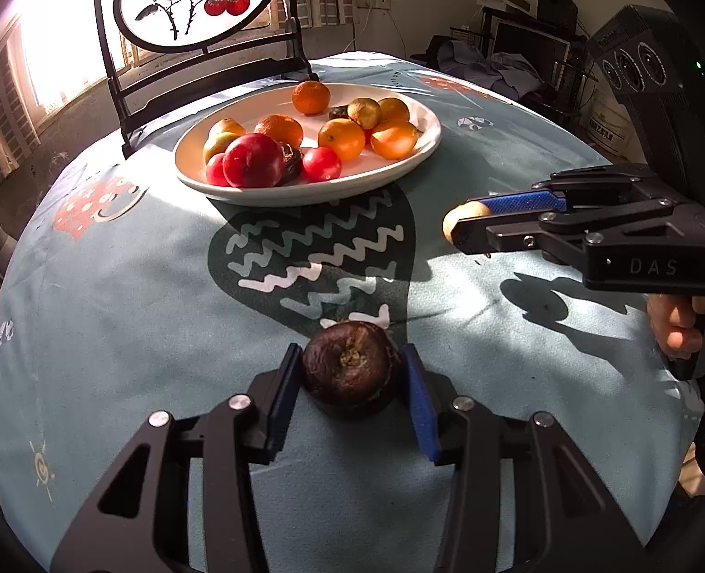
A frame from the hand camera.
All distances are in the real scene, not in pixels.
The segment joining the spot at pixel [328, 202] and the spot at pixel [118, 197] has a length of 24.9 centimeters.
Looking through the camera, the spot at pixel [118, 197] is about 21.9 centimeters away.
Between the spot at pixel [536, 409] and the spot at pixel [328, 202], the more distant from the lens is the spot at pixel [328, 202].
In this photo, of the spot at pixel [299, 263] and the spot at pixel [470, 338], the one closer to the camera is the spot at pixel [470, 338].
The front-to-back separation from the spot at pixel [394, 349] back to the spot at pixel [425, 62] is 82.5 centimeters.
